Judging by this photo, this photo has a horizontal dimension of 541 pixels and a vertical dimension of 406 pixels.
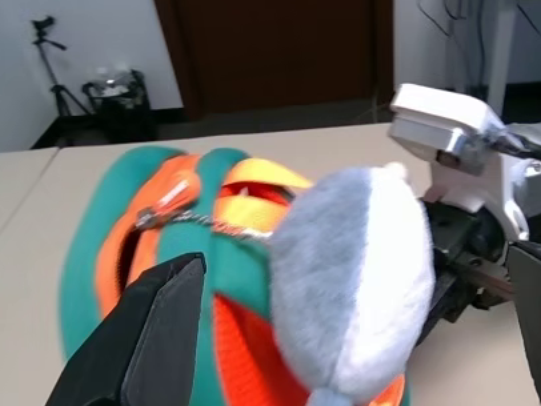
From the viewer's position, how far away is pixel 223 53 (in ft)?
7.905

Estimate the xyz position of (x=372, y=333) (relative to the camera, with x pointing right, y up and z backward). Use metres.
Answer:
(0.034, -0.043, -0.169)

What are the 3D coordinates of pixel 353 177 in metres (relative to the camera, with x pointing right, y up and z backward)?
(0.031, 0.009, -0.190)

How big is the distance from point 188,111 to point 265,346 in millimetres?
2408

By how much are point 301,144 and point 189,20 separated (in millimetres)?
1764

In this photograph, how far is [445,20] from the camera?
218.8cm

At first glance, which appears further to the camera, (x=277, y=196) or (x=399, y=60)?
(x=399, y=60)

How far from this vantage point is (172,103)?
8.377 ft

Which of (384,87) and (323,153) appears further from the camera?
(384,87)

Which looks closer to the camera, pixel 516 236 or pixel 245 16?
pixel 516 236

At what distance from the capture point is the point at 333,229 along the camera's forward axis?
183 millimetres

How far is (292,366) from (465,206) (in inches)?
5.96

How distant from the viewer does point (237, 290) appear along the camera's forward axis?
0.211 meters

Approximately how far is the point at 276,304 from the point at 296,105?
240.5cm

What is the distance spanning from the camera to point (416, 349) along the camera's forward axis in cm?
43.7

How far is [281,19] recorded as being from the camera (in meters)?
2.292

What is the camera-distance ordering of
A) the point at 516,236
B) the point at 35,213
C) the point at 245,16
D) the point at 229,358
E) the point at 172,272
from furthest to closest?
1. the point at 245,16
2. the point at 35,213
3. the point at 516,236
4. the point at 229,358
5. the point at 172,272

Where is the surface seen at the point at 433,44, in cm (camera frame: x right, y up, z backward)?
(70.4, 67.9, -225.3)

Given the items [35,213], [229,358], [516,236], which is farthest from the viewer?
[35,213]

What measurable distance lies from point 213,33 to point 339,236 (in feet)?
7.591

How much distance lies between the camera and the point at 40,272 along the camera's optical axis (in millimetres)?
596

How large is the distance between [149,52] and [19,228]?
6.184 feet

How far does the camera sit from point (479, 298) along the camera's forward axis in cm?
30.6
